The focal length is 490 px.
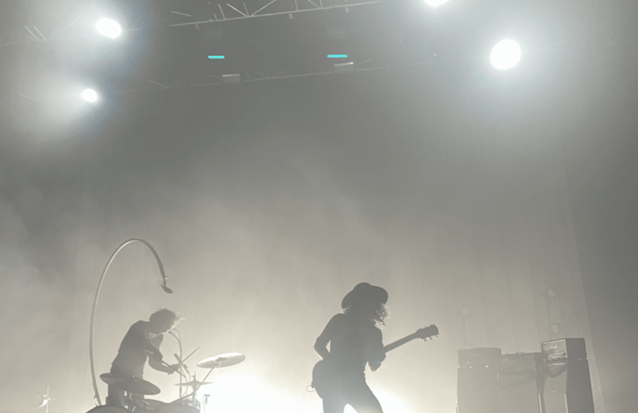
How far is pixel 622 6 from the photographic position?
266 inches

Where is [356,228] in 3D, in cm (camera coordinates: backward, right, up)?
(-763, 58, -35)

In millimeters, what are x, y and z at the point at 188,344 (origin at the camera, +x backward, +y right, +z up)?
(-7339, -1980, -2102)

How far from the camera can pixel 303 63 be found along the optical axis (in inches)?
291

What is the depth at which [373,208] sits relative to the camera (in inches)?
304

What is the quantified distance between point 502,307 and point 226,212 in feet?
14.4

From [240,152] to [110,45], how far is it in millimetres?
2595

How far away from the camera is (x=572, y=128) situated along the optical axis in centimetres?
726

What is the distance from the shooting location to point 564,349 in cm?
410

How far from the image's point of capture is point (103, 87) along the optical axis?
7.72 metres

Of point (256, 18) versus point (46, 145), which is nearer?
point (256, 18)

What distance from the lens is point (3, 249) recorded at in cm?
734

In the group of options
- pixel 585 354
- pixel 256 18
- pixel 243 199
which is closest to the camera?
pixel 585 354

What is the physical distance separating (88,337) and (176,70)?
173 inches

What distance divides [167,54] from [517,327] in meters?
6.24

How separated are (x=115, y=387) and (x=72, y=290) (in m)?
5.00

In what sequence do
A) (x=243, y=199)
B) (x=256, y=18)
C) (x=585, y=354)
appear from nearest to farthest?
(x=585, y=354) → (x=256, y=18) → (x=243, y=199)

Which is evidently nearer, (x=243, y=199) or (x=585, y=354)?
(x=585, y=354)

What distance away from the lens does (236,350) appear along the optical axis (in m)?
7.21

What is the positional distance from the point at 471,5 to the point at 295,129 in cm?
328

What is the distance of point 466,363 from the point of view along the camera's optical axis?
5031 millimetres

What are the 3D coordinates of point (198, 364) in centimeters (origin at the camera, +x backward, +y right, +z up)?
(-406, -101, -133)
